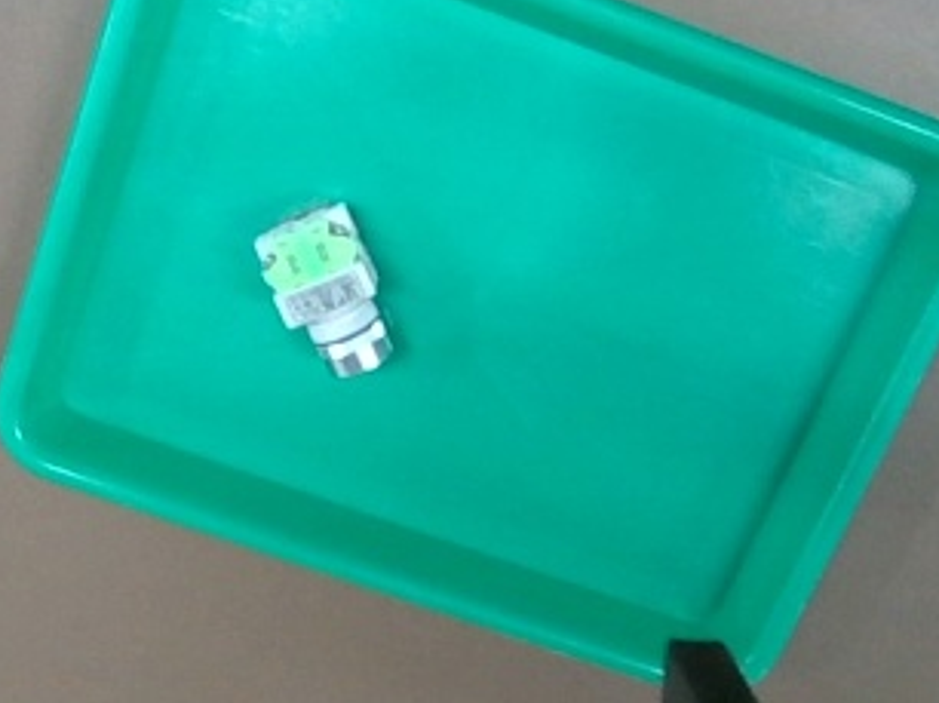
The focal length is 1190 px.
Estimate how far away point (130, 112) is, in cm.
45.4
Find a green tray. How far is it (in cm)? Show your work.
Location: (676, 262)
Edges: (72, 143), (895, 423)
Apparent size = √((895 - 72)² + (423 - 143)²) = 869 px
Real size ≈ 33.5 cm
Distance from the camera = focal length × real size / apparent size = 1190 × 33.5 / 869 = 45.9 cm
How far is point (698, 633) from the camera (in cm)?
51.1
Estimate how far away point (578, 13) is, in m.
0.427
